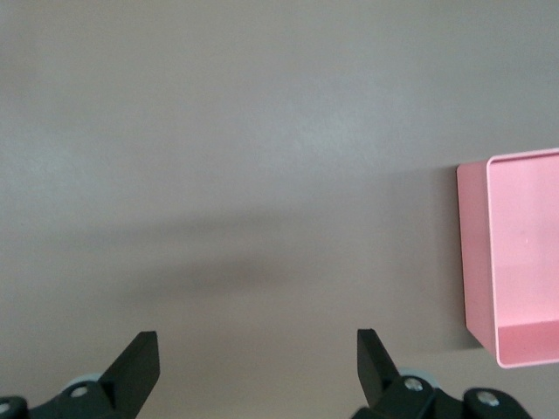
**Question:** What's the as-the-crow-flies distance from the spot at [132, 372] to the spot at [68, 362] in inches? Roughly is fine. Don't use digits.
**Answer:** Twenty-four inches

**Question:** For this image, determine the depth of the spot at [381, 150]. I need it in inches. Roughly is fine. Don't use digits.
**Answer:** Twenty-two inches

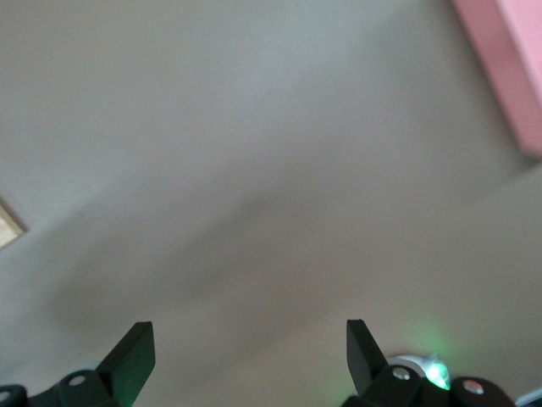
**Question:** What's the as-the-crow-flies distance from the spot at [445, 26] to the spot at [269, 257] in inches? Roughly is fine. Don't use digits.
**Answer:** Eighteen inches

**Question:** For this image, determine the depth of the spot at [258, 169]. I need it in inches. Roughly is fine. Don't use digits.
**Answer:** Twenty-one inches

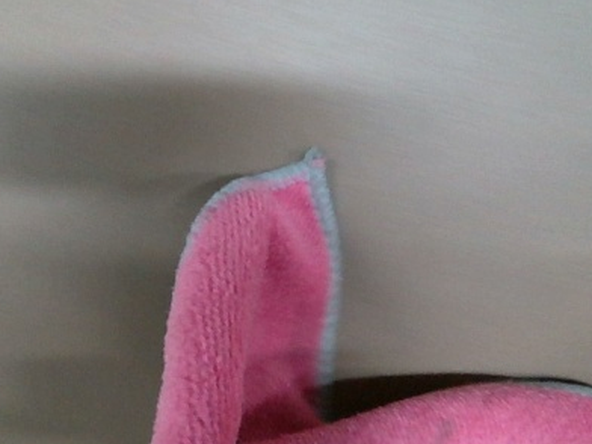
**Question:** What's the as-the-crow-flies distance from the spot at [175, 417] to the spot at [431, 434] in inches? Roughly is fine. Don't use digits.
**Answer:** Three inches

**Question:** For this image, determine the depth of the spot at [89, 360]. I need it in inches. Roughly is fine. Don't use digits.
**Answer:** Seven inches

